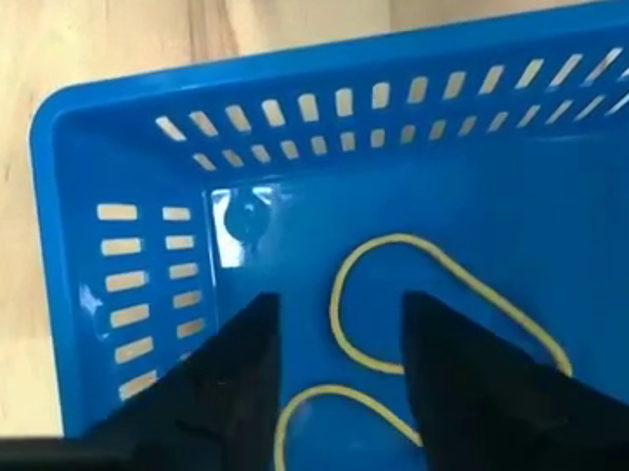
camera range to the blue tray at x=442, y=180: 0.146 meters
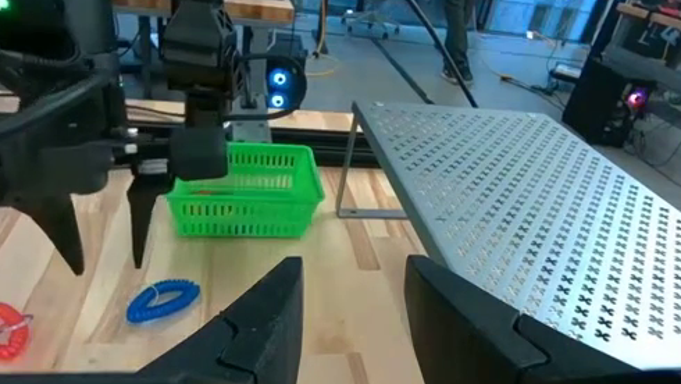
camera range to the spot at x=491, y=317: 0.074 meters
